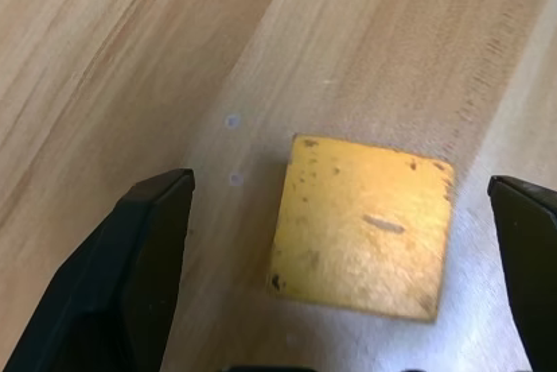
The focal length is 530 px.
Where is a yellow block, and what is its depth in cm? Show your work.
Location: (363, 227)
Edges: (279, 213), (447, 243)
Span in pixels = sqrt((447 - 279)**2 + (243 - 213)**2) = 171 px
Real span ~ 3.8 cm
Distance from the camera = focal length * real span / span in pixels = 530 * 3.8 / 171 = 11.8 cm
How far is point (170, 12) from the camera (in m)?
0.17
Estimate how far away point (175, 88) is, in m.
0.16
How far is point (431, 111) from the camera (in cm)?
16.6
